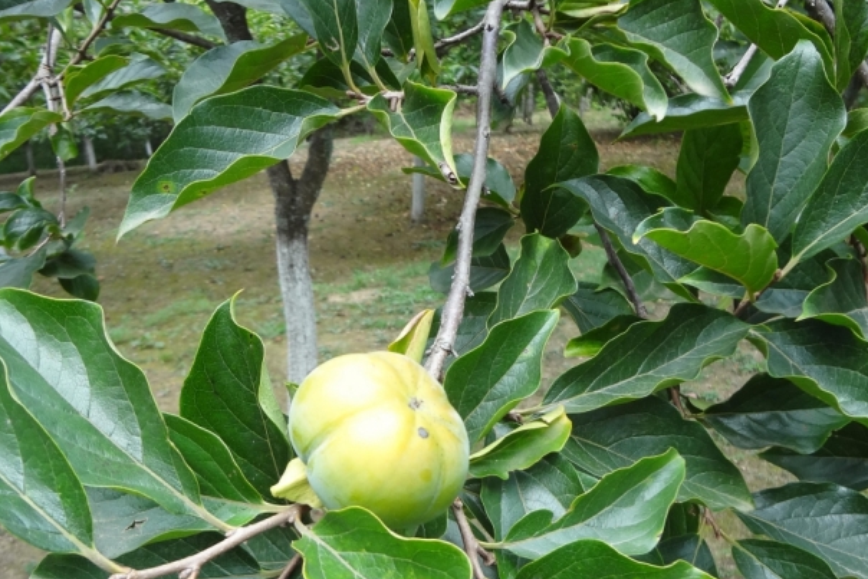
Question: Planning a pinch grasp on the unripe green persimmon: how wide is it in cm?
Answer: About 6.2 centimetres.

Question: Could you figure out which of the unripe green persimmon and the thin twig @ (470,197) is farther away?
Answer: The thin twig.

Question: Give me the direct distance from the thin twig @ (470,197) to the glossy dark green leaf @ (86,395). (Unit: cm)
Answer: About 19.6 centimetres.

